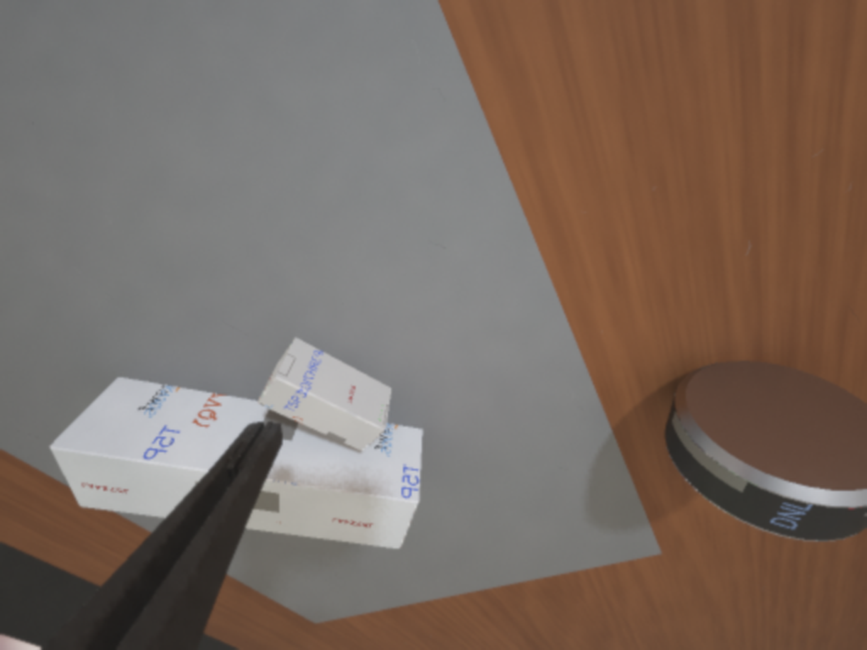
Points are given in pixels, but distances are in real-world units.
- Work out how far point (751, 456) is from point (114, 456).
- 29.6 cm
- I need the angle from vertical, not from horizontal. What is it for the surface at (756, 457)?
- 0°
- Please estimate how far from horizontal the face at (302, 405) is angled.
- 0°
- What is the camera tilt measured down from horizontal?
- 55°
